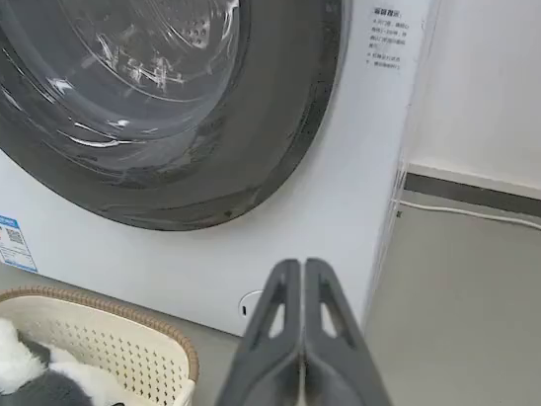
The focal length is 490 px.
Compared to the door at pixel (115, 42), how much farther from the lens is the spot at pixel (507, 273) (mm)? Write "unknown" for anything that's not in the picture.
312
At what distance from the camera does the spot at pixel (59, 105) appear (mm)?
589
